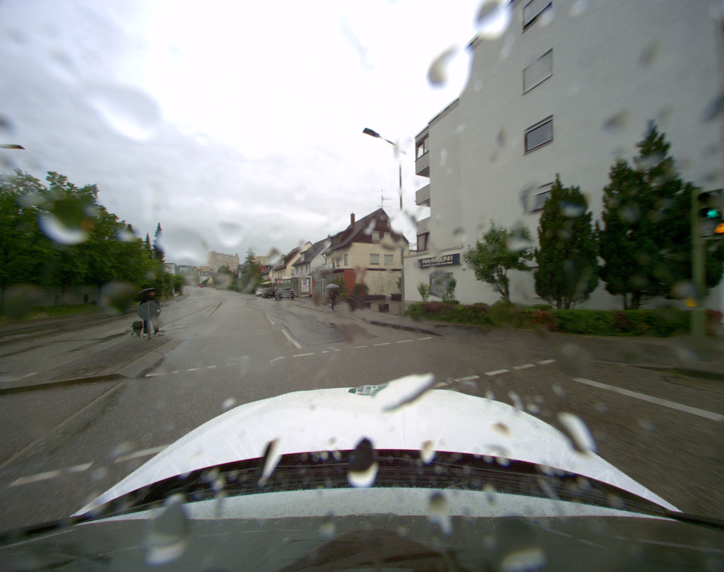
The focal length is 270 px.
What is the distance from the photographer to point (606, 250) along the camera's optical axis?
7.77 meters

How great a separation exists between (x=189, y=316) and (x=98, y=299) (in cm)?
1738

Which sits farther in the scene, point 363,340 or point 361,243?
point 361,243

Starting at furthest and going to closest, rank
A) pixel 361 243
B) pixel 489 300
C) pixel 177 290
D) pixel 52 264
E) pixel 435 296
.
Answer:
pixel 177 290, pixel 361 243, pixel 52 264, pixel 435 296, pixel 489 300

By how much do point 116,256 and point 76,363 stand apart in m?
32.5

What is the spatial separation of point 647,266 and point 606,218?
160cm

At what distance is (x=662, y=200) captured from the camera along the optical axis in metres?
7.22

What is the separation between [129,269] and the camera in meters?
27.6

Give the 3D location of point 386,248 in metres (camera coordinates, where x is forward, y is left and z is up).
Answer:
(32.47, -2.38, 4.23)

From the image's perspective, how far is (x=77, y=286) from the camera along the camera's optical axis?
83.0ft

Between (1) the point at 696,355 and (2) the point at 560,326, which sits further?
(2) the point at 560,326

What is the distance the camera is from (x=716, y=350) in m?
5.38

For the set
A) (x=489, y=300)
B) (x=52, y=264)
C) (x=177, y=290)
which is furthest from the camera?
(x=177, y=290)

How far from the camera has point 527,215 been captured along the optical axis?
12.2 metres

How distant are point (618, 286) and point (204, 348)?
11.6m

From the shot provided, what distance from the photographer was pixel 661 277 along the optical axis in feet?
22.3

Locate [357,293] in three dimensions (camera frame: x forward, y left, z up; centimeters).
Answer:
(2706, 91, -95)

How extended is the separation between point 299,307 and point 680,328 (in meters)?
20.0

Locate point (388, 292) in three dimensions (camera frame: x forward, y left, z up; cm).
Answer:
(2895, -224, -82)

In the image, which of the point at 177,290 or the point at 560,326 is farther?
the point at 177,290

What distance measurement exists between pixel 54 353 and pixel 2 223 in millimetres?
12339

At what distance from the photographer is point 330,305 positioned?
21724 millimetres

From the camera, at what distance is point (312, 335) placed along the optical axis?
8.94 meters
